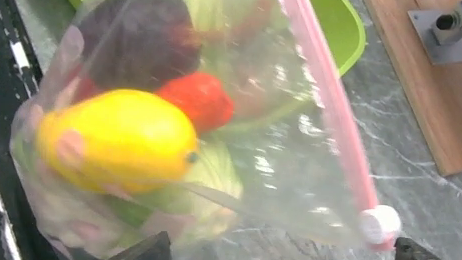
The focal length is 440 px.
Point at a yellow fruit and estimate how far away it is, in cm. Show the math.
Location: (116, 141)
Edge pixels: (100, 95), (135, 193)
Span in the image = √((135 - 100)² + (193 - 95)²) = 104 px
Physical span ≈ 6.2 cm
Distance from the camera = focal length · physical span / span in the image = 440 · 6.2 / 104 = 26.2 cm
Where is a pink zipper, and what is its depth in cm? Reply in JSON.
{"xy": [328, 76], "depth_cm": 21.9}
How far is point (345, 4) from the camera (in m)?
0.537
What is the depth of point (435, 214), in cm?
58.3
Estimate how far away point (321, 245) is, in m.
0.498
